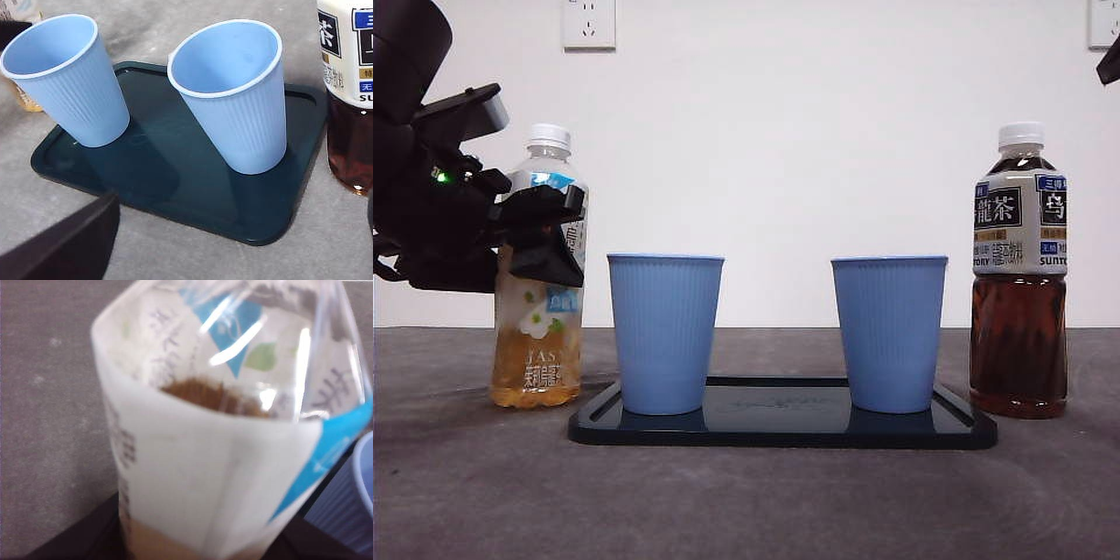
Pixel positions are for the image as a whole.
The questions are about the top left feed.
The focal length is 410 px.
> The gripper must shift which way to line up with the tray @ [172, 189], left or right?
Left.
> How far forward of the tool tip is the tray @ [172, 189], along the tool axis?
Around 19.6 cm.
